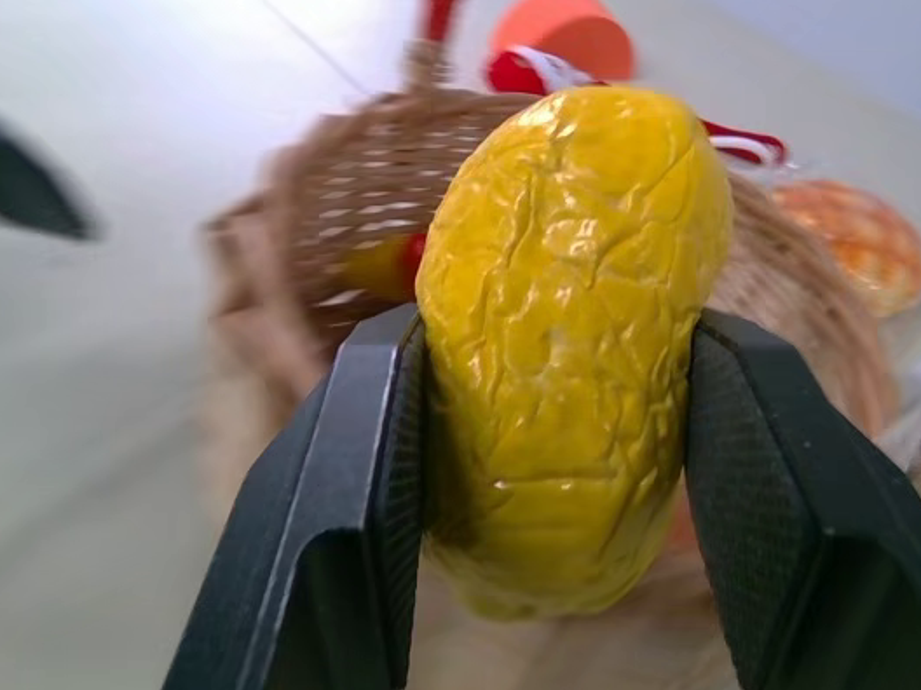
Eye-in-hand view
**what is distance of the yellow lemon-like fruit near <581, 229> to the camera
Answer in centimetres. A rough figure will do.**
~9 centimetres.

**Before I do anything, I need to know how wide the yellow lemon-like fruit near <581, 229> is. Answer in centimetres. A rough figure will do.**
~3 centimetres.

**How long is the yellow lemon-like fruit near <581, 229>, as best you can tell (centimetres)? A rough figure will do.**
~7 centimetres.

